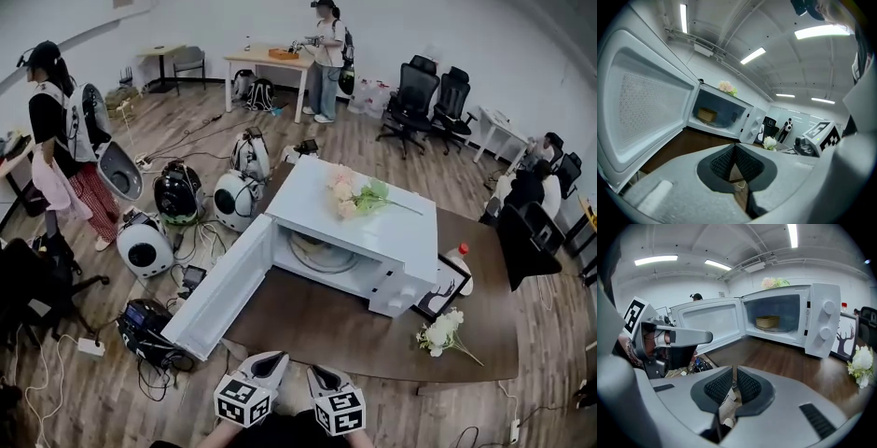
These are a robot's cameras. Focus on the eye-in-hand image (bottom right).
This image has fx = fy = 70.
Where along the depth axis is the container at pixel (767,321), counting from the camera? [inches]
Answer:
Approximately 14.6in.
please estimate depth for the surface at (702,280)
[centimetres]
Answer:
Approximately 267.7cm.
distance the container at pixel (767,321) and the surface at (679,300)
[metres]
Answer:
Approximately 3.534m.
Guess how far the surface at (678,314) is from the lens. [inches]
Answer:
Approximately 8.2in.
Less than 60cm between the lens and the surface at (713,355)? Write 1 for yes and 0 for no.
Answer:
1
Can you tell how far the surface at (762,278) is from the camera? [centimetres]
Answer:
Approximately 265.5cm.
